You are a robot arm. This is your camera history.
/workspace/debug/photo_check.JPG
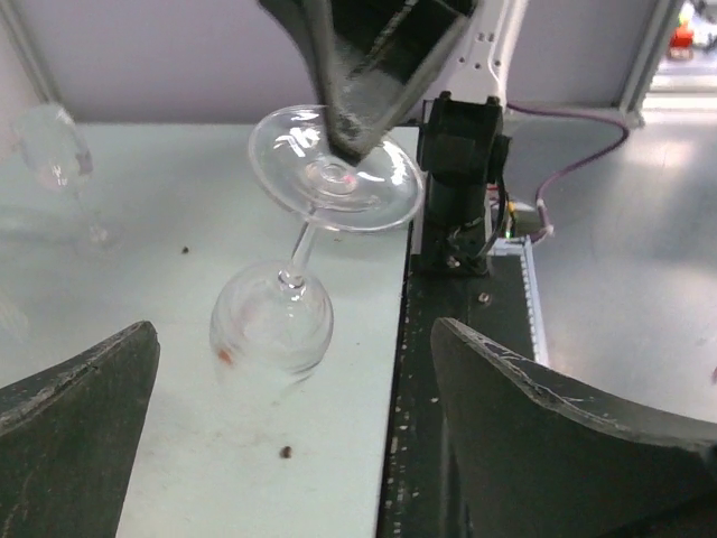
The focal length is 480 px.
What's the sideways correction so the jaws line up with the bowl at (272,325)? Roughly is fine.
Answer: left 0.01 metres
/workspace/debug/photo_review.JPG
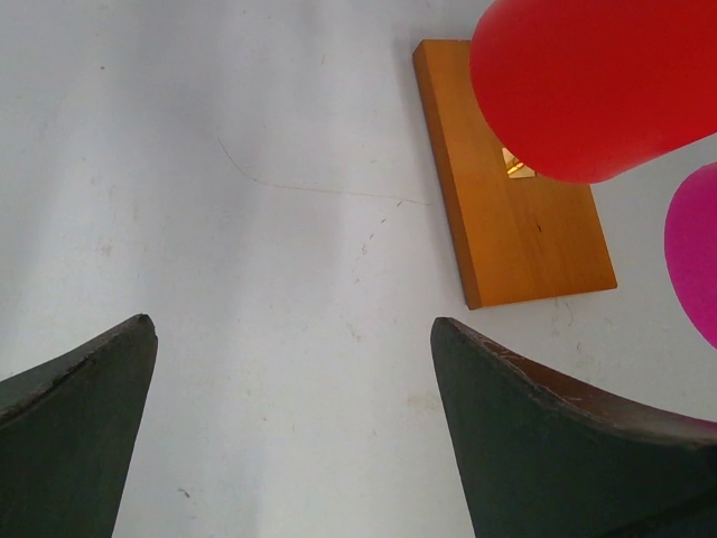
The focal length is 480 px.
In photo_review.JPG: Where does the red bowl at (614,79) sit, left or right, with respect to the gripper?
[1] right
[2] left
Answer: 1
